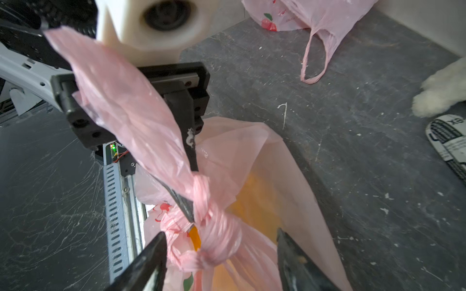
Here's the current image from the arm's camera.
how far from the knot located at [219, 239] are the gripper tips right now The knot located at [219, 239] is 0.2 inches away.
